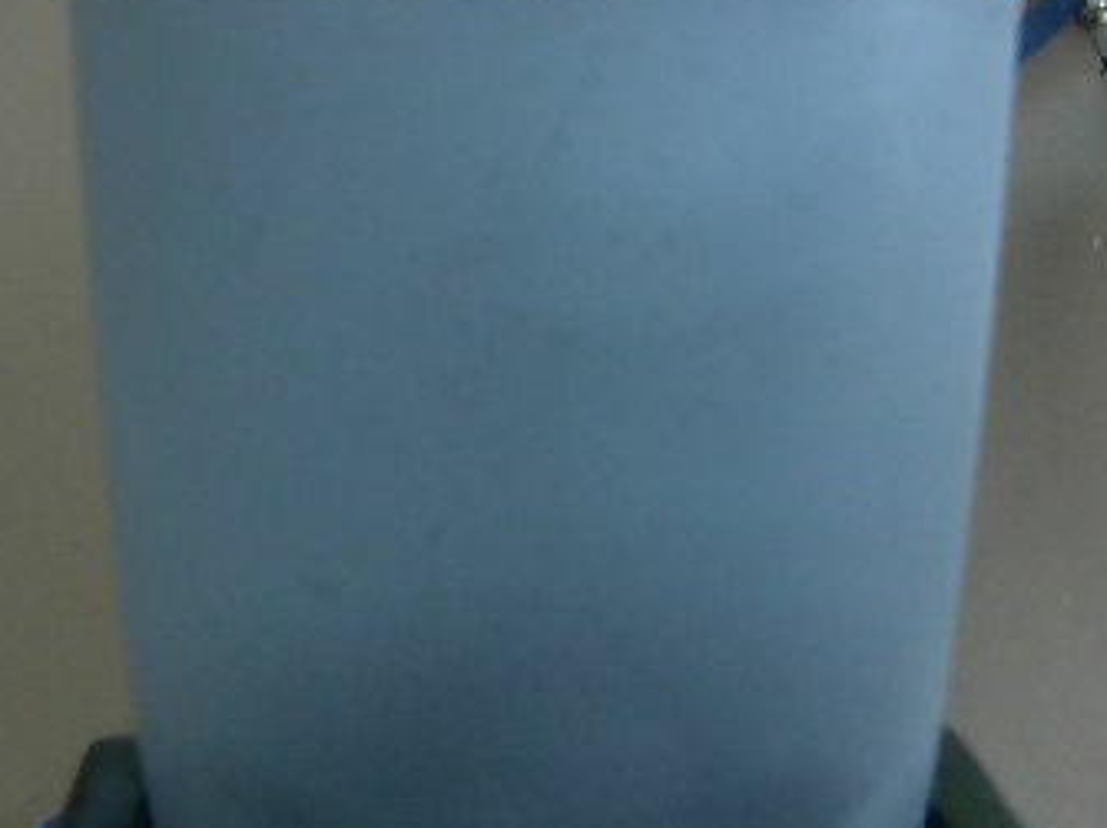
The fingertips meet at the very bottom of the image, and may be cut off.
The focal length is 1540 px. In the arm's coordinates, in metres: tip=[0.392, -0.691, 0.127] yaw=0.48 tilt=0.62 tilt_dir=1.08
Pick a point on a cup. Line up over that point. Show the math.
Cup: pixel (545, 299)
Spot straight below the gripper: (515, 800)
Error right in the picture ≈ -0.039 m
Error up in the picture ≈ 0.038 m
Picture right, in the arm's axes = (cos(yaw), sin(yaw)) = (cos(0.48), sin(0.48)) = (0.887, 0.462)
Picture up, in the arm's axes = (-sin(yaw), cos(yaw)) = (-0.462, 0.887)
Move = error right · picture right + error up · picture up = -0.039 · (0.887, 0.462) + 0.038 · (-0.462, 0.887) = (-0.052, 0.016) m
Goal = tip + move = (0.392, -0.691) + (-0.052, 0.016) = (0.340, -0.675) m
Length of the move = √((-0.052)² + 0.016²) = 0.054 m
Lined up already (within 0.02 m)? 0.054 ≥ 0.02, so no
